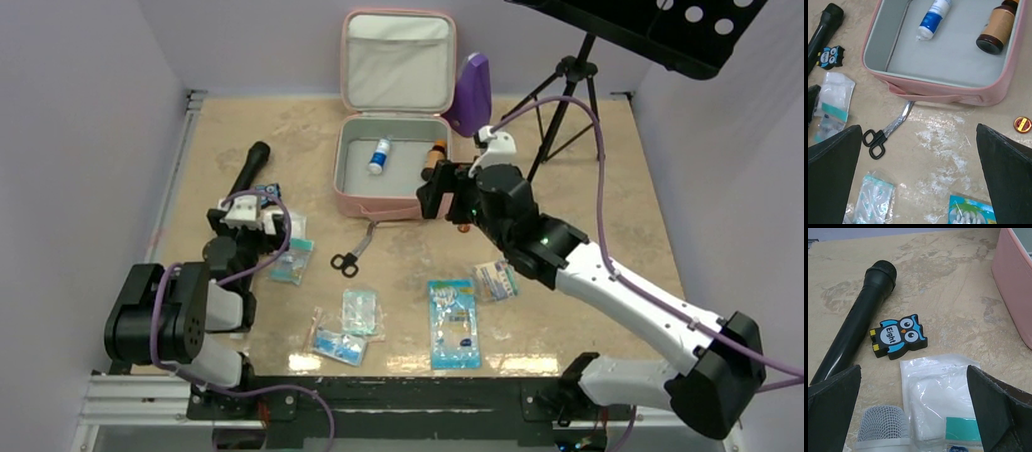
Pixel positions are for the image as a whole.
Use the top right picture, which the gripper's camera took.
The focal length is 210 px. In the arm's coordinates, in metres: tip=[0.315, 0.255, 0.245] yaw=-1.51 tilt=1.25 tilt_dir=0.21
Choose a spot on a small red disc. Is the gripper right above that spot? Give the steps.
Small red disc: at (1022, 125)
Spot straight below the gripper: (975, 158)
Gap right in the image ≈ 0.076 m
Gap up in the image ≈ 0.046 m
Image right, in the arm's axes = (cos(yaw), sin(yaw)) = (cos(-1.51), sin(-1.51)) = (0.061, -0.998)
Image up, in the arm's axes = (-sin(yaw), cos(yaw)) = (0.998, 0.061)
Move = gap right × image right + gap up × image up = 0.076 × (0.061, -0.998) + 0.046 × (0.998, 0.061) = (0.051, -0.073) m
New position = tip + move = (0.315, 0.255) + (0.051, -0.073) = (0.366, 0.182) m
Distance to move = √(0.051² + (-0.073)²) = 0.089 m
Lined up (within 0.02 m)? 0.089 ≥ 0.02, so no
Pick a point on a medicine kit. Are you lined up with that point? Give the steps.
Medicine kit: at (937, 87)
Spot straight below the gripper: (975, 158)
Gap right in the image ≈ -0.031 m
Gap up in the image ≈ 0.095 m
Image right, in the arm's axes = (cos(yaw), sin(yaw)) = (cos(-1.51), sin(-1.51)) = (0.061, -0.998)
Image up, in the arm's axes = (-sin(yaw), cos(yaw)) = (0.998, 0.061)
Move = gap right × image right + gap up × image up = -0.031 × (0.061, -0.998) + 0.095 × (0.998, 0.061) = (0.093, 0.037) m
New position = tip + move = (0.315, 0.255) + (0.093, 0.037) = (0.408, 0.292) m
Distance to move = √(0.093² + 0.037²) = 0.100 m
Lined up (within 0.02 m)? 0.100 ≥ 0.02, so no
